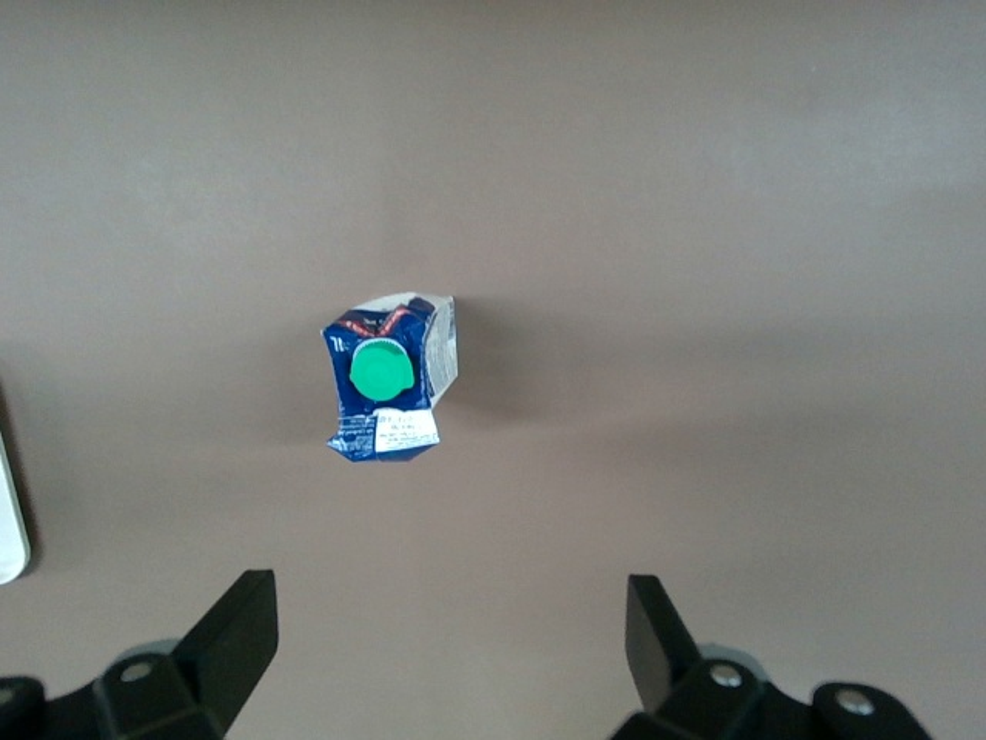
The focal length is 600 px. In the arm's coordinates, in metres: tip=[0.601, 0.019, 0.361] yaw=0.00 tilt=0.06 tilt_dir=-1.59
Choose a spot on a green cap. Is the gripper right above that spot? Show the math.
Green cap: pixel (381, 370)
Where the gripper would land: (480, 367)
Error right in the picture ≈ -0.049 m
Error up in the picture ≈ 0.033 m
Picture right, in the arm's axes = (cos(yaw), sin(yaw)) = (cos(0.00), sin(0.00)) = (1.000, 0.000)
Picture up, in the arm's axes = (-sin(yaw), cos(yaw)) = (0.000, 1.000)
Move = error right × picture right + error up × picture up = -0.049 × (1.000, 0.000) + 0.033 × (0.000, 1.000) = (-0.049, 0.033) m
Target = tip + move = (0.601, 0.019) + (-0.049, 0.033) = (0.552, 0.052) m
Distance to move = √((-0.049)² + 0.033²) = 0.059 m
Lined up (within 0.02 m)? 0.059 ≥ 0.02, so no
